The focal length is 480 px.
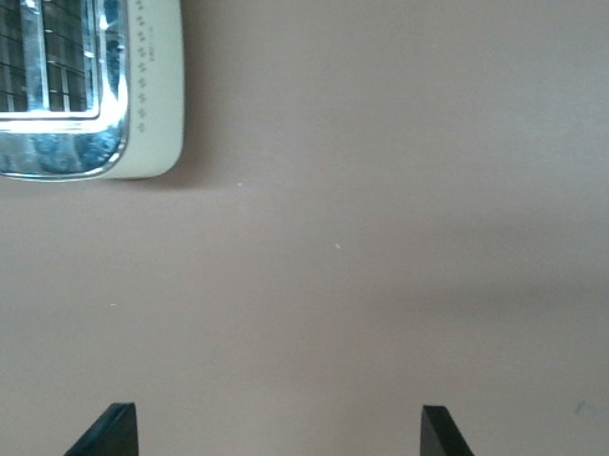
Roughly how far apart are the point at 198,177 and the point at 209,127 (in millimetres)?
61

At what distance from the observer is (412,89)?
0.565 metres

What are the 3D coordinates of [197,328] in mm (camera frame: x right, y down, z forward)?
(-136, 128, 609)

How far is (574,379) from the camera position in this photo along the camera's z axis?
589 millimetres

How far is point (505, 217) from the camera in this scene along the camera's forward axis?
573 mm

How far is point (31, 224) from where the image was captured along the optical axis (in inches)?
23.94

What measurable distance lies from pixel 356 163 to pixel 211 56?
0.694ft

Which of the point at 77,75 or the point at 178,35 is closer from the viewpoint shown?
the point at 77,75

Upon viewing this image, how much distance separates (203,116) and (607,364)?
0.581 metres

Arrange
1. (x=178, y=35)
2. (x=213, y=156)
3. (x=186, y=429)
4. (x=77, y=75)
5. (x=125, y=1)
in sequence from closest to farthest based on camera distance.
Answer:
1. (x=125, y=1)
2. (x=77, y=75)
3. (x=178, y=35)
4. (x=213, y=156)
5. (x=186, y=429)

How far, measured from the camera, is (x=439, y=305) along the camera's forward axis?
0.589 metres

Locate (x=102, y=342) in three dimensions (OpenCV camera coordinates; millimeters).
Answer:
(-261, 148, 619)

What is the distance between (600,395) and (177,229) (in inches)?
22.41

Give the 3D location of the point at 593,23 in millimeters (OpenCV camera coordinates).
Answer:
(325, -230, 547)

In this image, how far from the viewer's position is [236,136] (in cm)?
58.2

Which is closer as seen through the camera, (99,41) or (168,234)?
(99,41)

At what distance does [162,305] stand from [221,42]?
327 mm

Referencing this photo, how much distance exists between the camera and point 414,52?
560 millimetres

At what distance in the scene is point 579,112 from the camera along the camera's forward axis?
0.557m

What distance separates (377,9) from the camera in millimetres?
558

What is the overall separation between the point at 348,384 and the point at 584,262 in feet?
1.067

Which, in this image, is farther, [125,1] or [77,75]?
[77,75]

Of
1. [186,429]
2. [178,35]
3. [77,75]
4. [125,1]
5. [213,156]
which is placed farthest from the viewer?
[186,429]
